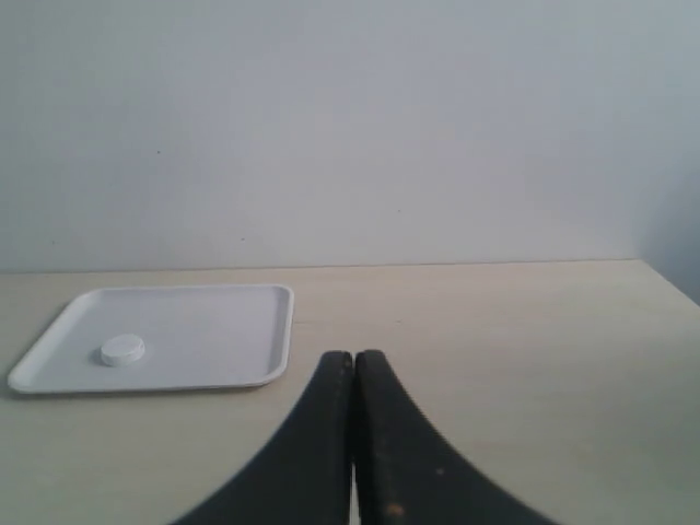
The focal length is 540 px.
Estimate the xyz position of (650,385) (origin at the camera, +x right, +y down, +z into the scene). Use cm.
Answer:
(28.3, 13.4, 51.1)

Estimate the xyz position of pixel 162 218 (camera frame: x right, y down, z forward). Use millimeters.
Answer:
(-244, -32, 712)

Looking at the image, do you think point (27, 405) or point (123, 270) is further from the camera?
point (123, 270)

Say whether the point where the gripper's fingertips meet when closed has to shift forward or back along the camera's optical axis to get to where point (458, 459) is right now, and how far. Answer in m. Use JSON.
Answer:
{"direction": "back", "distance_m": 0.044}

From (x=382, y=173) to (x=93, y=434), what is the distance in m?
0.431

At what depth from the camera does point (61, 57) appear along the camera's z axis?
620 millimetres

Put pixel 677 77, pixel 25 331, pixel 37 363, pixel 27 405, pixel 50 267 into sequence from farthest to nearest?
pixel 50 267
pixel 677 77
pixel 25 331
pixel 37 363
pixel 27 405

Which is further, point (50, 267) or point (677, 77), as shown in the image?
point (50, 267)

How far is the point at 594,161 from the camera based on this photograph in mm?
696

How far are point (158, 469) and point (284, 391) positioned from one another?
0.416ft

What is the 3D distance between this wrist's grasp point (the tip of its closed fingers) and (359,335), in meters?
0.474

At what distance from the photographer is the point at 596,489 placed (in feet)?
1.318

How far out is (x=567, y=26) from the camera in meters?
0.623

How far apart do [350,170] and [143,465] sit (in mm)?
411

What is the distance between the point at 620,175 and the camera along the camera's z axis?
705mm

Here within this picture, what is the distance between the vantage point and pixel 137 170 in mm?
682

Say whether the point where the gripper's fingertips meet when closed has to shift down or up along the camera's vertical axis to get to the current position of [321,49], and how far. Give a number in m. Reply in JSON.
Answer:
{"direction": "up", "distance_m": 0.256}

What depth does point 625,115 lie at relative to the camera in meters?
0.670

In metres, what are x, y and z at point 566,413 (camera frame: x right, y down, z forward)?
(0.190, 0.150, 0.475)

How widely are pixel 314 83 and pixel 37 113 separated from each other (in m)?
0.330

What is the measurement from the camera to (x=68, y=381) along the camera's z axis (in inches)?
20.36

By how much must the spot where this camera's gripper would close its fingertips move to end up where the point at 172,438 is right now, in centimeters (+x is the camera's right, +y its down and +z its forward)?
(-14.7, 12.9, 33.0)

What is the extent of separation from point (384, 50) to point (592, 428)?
1.464 ft

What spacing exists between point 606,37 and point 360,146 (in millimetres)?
309

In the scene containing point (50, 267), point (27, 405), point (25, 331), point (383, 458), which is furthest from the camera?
point (50, 267)

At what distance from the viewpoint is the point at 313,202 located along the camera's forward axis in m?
0.710

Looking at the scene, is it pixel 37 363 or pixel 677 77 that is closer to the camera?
pixel 37 363
